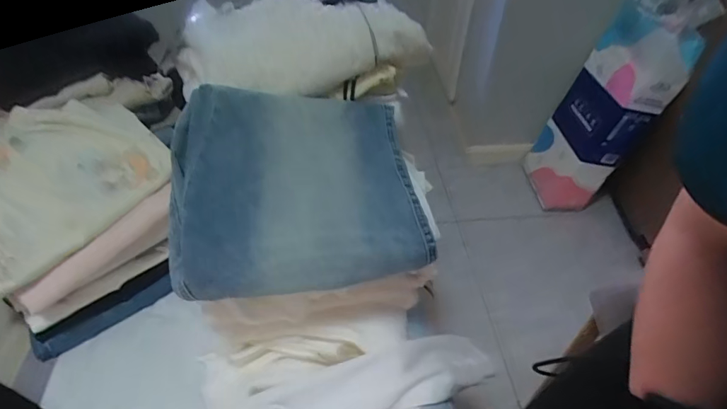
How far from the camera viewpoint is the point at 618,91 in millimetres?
1075

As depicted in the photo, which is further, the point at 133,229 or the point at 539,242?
the point at 539,242

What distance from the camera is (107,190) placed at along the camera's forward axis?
0.612 meters

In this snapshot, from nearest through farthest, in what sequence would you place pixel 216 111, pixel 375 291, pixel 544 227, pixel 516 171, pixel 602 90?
1. pixel 216 111
2. pixel 375 291
3. pixel 602 90
4. pixel 544 227
5. pixel 516 171

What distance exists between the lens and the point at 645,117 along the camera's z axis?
1105mm

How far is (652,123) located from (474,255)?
0.529 metres

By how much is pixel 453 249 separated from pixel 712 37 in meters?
0.733

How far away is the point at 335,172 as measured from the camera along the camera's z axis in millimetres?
513

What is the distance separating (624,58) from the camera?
47.39 inches

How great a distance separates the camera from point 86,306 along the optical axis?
0.599 meters

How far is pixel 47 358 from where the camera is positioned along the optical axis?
22.95 inches

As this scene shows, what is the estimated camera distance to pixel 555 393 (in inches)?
19.04

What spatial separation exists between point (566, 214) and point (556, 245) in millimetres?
133

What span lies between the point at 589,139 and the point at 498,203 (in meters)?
0.332

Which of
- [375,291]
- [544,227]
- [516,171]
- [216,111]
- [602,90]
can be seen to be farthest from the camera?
[516,171]

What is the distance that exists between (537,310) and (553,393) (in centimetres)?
65.3

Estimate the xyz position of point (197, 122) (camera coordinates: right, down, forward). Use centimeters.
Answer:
(-18.8, -9.3, 48.7)

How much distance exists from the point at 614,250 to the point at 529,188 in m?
0.319

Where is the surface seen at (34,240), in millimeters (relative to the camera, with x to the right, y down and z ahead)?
(-434, 48, 549)

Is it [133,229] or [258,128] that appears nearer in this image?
[258,128]

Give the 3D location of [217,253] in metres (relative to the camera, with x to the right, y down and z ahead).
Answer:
(-0.147, 0.049, 0.431)

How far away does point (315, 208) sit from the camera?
1.573ft

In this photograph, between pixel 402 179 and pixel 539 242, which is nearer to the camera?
pixel 402 179
